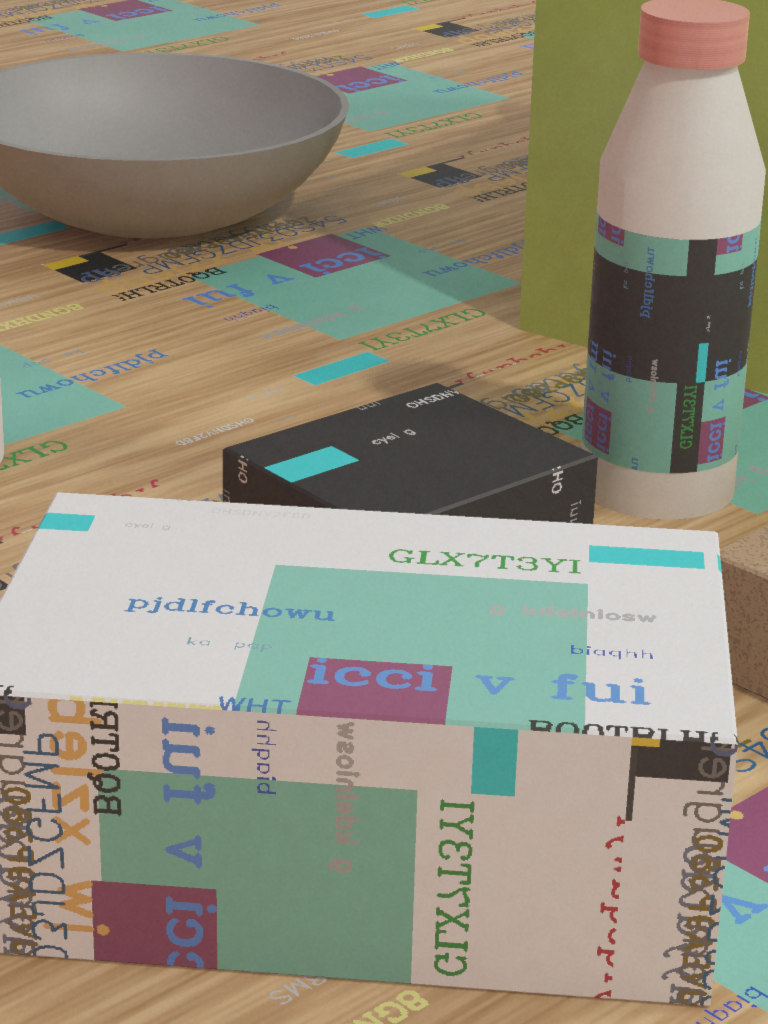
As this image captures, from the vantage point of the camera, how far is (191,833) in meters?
0.457

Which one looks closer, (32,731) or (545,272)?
(32,731)

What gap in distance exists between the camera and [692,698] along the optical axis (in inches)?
17.73

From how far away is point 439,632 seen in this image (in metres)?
0.473

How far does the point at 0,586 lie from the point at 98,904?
0.175 m

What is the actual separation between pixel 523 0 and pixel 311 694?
0.896 metres

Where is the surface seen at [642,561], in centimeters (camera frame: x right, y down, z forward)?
(5.7, 1.1, 50.5)

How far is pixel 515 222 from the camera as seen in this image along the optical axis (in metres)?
0.920

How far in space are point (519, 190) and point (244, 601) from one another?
1.667 ft

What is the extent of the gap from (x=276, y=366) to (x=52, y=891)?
1.098 feet

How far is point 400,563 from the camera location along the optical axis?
0.501 metres

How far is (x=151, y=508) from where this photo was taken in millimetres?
524

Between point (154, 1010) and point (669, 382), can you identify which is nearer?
point (154, 1010)

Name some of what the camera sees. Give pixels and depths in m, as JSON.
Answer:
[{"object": "box", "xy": [367, 747], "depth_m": 0.444}]

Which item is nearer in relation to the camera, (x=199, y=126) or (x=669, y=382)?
(x=669, y=382)

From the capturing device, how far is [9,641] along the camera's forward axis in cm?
46.5

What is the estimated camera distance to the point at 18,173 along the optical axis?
33.65 inches

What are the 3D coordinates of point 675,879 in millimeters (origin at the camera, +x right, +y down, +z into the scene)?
(58, 73, 451)
